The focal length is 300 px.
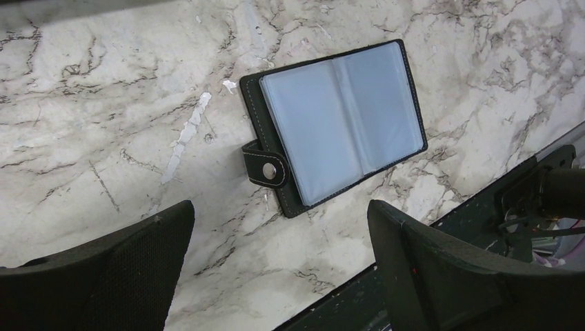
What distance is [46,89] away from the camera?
0.501 ft

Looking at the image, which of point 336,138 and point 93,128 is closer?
point 93,128

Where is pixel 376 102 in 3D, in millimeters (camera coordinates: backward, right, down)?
(-247, 67, -56)

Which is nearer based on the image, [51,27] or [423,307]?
[423,307]

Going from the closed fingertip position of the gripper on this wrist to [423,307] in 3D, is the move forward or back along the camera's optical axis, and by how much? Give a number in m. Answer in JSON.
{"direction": "back", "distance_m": 0.061}

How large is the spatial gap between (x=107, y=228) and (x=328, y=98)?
0.167m

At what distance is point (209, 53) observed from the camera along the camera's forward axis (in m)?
0.191

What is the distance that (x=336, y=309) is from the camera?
0.246 meters

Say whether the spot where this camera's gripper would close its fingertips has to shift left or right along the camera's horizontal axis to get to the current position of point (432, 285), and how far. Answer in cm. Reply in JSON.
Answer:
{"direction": "right", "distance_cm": 4.5}

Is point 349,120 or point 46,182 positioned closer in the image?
point 46,182

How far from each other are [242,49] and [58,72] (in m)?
0.104

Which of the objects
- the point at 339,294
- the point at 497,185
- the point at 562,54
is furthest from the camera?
the point at 562,54

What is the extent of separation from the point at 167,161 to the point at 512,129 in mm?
393

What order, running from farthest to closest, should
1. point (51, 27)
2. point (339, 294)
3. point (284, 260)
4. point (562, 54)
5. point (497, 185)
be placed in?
1. point (562, 54)
2. point (497, 185)
3. point (339, 294)
4. point (284, 260)
5. point (51, 27)

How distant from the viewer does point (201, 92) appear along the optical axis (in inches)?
7.46

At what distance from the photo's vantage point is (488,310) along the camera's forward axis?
0.196 feet

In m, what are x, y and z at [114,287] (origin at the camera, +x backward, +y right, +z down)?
(-0.082, -0.050, 0.033)

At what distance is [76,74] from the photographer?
159 mm

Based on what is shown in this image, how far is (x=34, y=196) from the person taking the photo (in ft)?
0.499

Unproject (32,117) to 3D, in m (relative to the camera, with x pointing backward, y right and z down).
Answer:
(-0.151, -0.134, -0.026)

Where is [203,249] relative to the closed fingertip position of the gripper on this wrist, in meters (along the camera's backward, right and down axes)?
(-0.044, -0.053, 0.034)

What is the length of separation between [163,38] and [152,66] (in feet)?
0.060

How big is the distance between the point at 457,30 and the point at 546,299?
1.095 ft

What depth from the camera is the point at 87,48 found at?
16.0 centimetres

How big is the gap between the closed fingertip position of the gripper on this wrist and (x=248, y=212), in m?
0.064

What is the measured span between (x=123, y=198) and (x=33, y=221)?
42 millimetres

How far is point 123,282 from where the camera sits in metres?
0.086
